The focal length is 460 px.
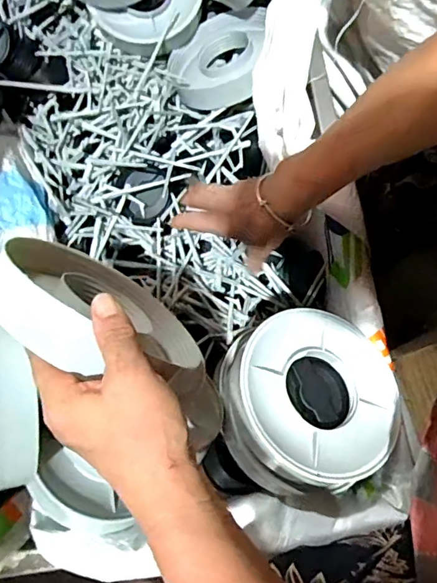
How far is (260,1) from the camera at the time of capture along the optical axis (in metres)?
0.61

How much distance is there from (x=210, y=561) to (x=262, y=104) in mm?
471

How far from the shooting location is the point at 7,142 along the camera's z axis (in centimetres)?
58.6

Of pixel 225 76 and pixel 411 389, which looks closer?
pixel 411 389

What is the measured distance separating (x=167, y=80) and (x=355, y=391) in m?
0.47

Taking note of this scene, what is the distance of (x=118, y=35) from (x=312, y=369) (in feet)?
1.67

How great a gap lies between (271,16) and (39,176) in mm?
344

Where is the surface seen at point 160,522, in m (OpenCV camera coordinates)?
(-0.028, 0.112, 0.222)

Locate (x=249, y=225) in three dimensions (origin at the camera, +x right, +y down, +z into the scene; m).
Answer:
(0.030, -0.064, 0.447)

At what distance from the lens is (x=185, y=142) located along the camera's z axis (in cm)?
60.8

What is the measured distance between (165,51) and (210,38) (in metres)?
0.07

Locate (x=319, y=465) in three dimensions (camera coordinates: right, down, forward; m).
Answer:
(0.084, 0.145, 0.379)

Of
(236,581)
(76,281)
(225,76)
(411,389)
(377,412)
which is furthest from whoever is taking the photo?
(225,76)

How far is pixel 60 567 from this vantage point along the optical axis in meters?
0.41

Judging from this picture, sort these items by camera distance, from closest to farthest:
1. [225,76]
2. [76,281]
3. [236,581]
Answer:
[236,581], [76,281], [225,76]

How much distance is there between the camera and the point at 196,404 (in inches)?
16.87

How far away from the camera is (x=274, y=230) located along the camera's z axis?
44.0 centimetres

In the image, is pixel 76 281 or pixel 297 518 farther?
pixel 297 518

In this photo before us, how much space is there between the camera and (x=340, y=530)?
43.6cm

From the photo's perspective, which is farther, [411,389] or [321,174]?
[411,389]

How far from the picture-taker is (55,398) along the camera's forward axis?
246 mm

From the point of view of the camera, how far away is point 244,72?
592 millimetres

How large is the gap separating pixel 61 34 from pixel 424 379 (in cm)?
67.6
